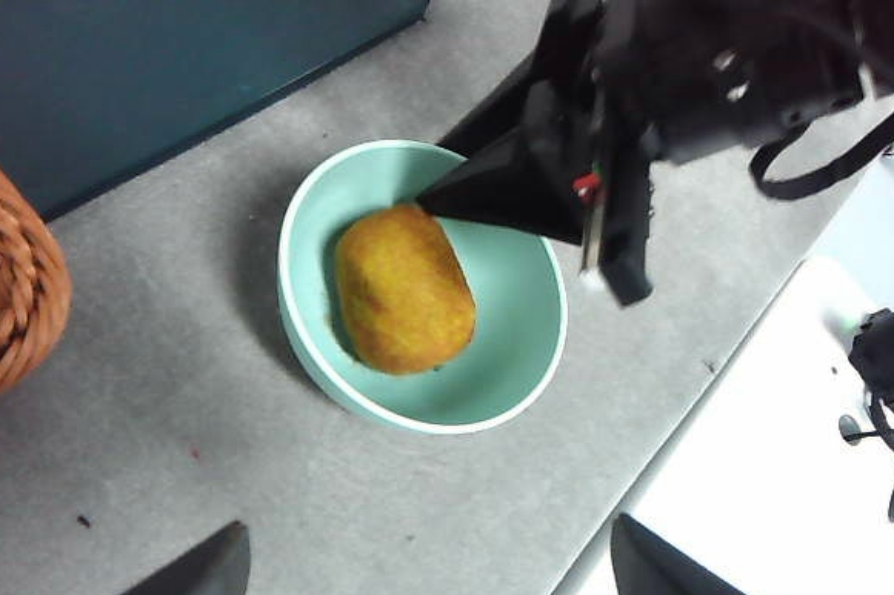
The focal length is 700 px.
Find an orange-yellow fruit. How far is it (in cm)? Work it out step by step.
Pixel: (406, 299)
Opposite edges: (370, 216), (431, 367)
Apparent size = √((431 − 370)² + (367 − 216)²) = 163 px
Physical size ≈ 6.7 cm
Depth = focal length × physical size / apparent size = 700 × 6.7 / 163 = 28.8 cm
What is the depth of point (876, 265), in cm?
49.8
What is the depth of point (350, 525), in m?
0.283
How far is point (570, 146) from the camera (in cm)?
25.0
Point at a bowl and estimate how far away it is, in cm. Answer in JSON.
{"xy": [474, 392], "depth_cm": 29.7}
